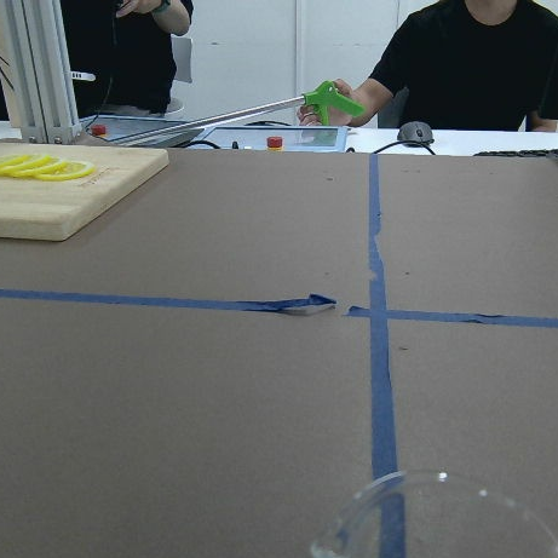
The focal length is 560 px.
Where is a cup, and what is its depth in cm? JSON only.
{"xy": [416, 525], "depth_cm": 19.7}
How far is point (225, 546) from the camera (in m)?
0.190
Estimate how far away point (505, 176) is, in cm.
60.3
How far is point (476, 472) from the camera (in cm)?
22.1
